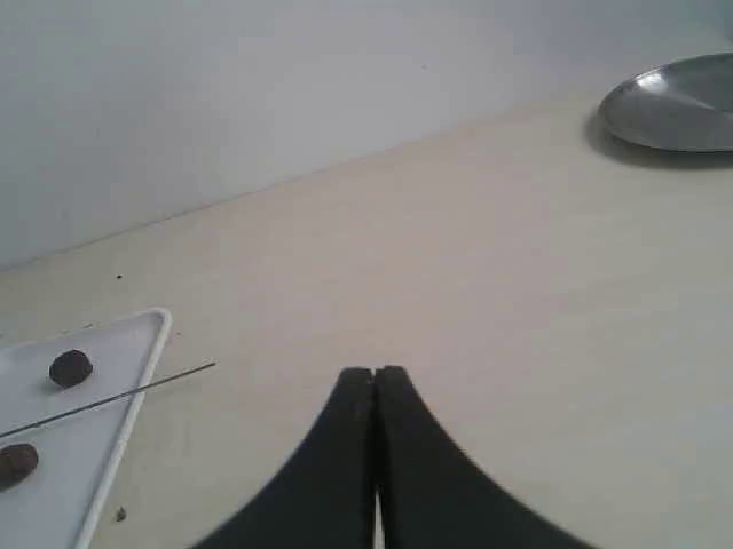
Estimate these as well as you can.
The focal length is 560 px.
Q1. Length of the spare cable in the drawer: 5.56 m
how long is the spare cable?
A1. The spare cable is 5.56 m long.

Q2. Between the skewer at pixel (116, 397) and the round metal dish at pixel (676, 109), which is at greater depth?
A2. That's the round metal dish.

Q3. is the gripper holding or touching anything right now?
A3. No, the gripper isn't holding or touching anything.

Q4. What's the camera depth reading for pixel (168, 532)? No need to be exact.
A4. Somewhere near 31 cm.

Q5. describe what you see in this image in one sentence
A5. A dark gripper points over a pale tabletop, with a white tray holding two dark round lumps and a thin stick across it on the left, and a shiny grey metal dish at the upper right.

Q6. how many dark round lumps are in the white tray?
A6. There are two dark lumps in the white tray.

